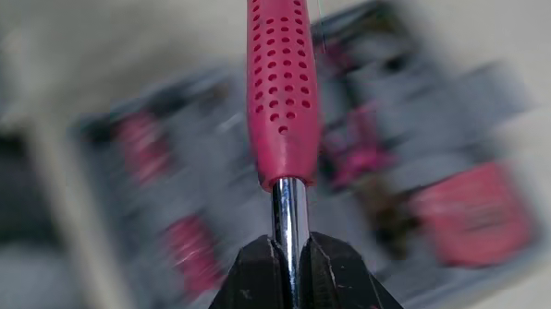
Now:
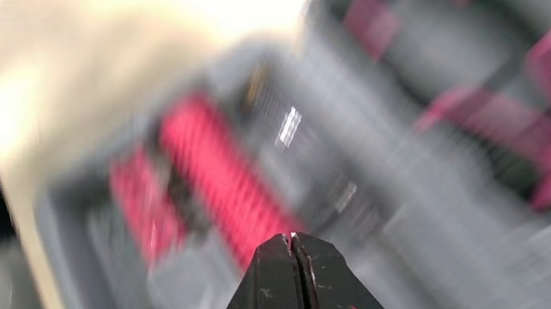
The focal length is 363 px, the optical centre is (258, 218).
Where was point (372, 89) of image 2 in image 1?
hidden
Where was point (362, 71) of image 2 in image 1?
hidden
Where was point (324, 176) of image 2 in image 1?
[231, 161]
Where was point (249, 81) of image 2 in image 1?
[198, 99]
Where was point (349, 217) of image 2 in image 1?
[240, 184]
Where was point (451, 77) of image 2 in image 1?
hidden
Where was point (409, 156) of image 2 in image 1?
hidden
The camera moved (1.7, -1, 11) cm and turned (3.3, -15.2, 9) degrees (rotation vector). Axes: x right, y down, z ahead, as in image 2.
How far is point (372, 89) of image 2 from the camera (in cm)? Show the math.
Match in image 1: hidden, so can't triangulate
Estimated depth: about 12.5 cm
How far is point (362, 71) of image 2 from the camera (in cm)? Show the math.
Match in image 1: hidden, so can't triangulate
Estimated depth: about 12.9 cm
